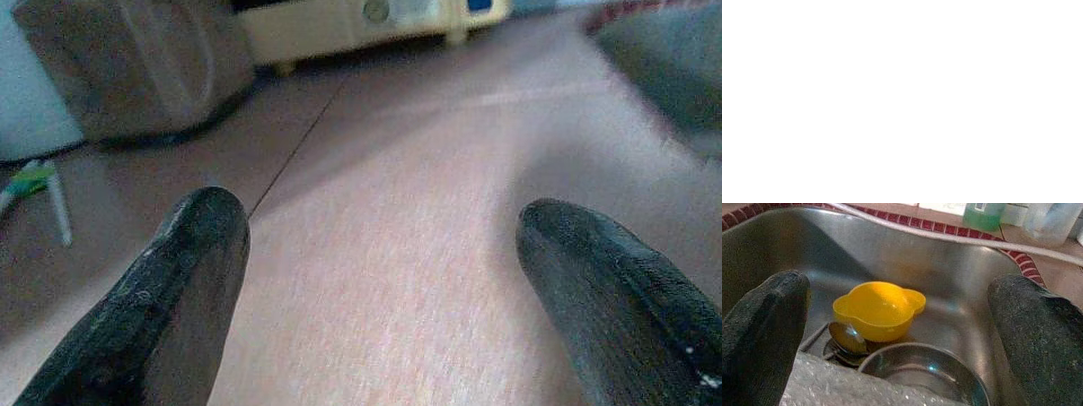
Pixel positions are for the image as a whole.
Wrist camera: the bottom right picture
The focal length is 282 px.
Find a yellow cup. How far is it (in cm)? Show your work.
Position in the image: (875, 307)
Edges: (851, 289), (909, 326)
Size in the image = sqrt((909 - 851)**2 + (326 - 289)**2) = 69 px
Physical size ~ 10.8 cm
Distance = focal length * physical size / size in the image = 282 * 10.8 / 69 = 44.1 cm
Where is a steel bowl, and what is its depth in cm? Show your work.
Position in the image: (927, 369)
Edges: (873, 353), (985, 386)
Size in the image = sqrt((985 - 873)**2 + (386 - 353)**2) = 117 px
Physical size ~ 14.7 cm
Distance = focal length * physical size / size in the image = 282 * 14.7 / 117 = 35.4 cm
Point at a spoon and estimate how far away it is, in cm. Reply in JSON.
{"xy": [843, 339], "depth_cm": 41.6}
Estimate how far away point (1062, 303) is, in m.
0.07
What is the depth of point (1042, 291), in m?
0.08
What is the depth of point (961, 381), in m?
0.38
